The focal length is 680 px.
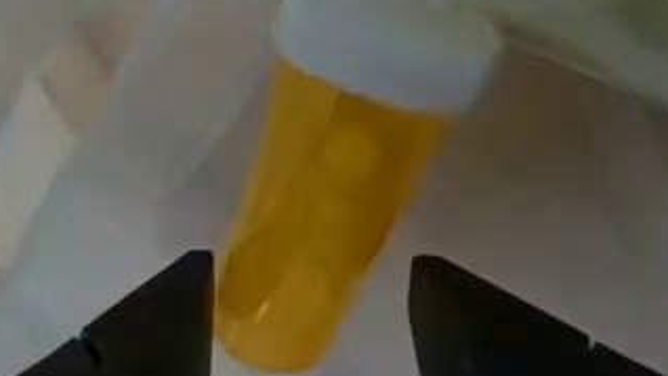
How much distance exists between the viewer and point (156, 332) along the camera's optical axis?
0.244 ft

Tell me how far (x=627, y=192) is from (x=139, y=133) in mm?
82

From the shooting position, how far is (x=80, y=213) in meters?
0.136

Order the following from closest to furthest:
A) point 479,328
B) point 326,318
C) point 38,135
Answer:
point 479,328, point 326,318, point 38,135

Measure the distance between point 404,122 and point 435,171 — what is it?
0.083ft

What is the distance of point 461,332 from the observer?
8.7cm

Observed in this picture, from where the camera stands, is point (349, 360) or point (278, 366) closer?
point (278, 366)

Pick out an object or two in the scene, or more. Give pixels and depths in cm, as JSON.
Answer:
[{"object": "white cap", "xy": [385, 34], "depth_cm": 8.2}]

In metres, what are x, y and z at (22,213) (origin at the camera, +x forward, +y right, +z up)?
(0.140, -0.067, -0.005)

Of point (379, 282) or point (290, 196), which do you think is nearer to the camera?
point (290, 196)

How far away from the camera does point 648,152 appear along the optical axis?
0.339ft

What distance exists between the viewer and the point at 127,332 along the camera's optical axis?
7.4 centimetres

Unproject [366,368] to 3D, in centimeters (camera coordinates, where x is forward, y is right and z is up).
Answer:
(14.1, 0.6, -3.7)

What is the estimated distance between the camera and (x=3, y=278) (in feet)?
0.505

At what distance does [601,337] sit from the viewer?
123 millimetres

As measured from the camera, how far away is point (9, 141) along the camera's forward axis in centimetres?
13.0
